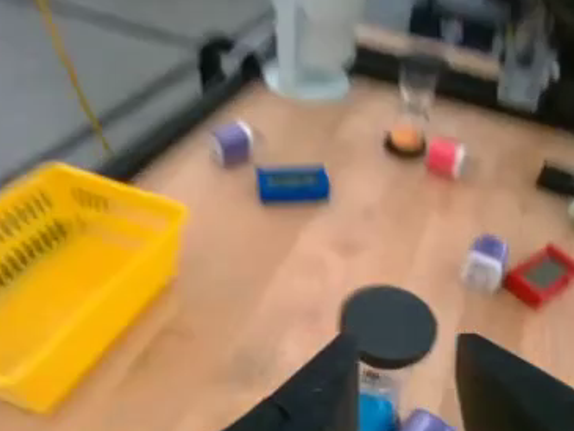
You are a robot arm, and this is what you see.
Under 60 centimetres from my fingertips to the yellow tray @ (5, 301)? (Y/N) Y
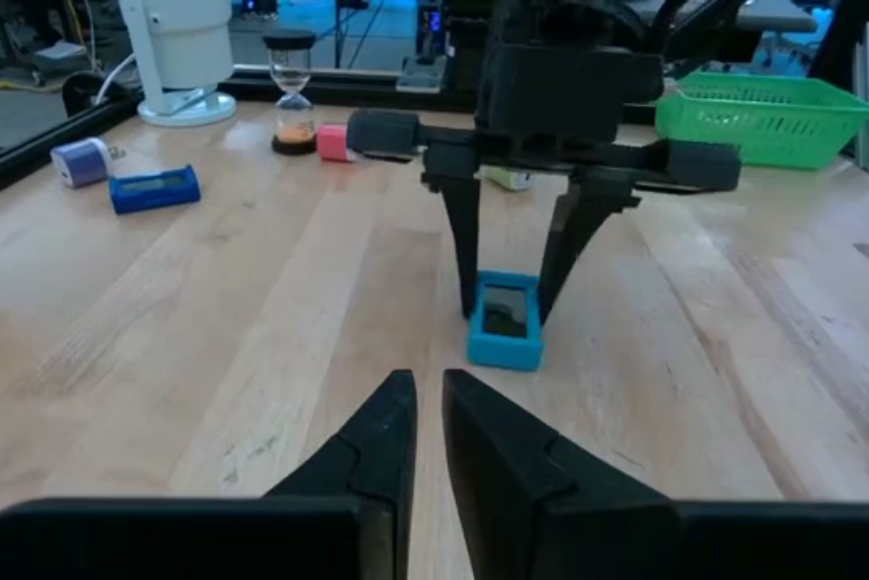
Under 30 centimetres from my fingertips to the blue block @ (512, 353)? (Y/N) Y
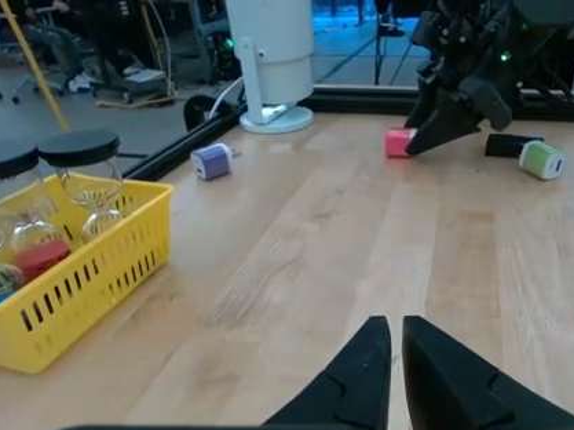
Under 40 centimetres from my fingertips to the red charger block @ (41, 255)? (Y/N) Y
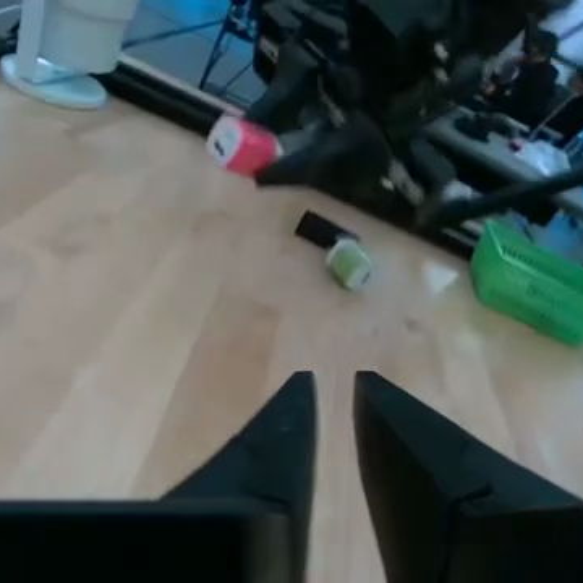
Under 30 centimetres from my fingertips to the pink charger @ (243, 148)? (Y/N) Y
